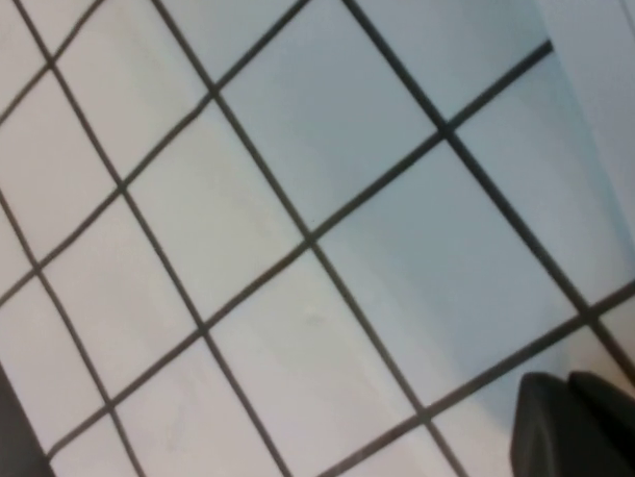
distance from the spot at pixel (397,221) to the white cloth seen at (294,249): 0.03 m
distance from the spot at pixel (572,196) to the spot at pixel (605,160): 0.01 m
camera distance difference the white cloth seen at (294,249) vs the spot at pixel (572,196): 0.03 m
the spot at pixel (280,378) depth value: 0.17 m
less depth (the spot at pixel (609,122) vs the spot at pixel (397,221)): the spot at pixel (609,122)
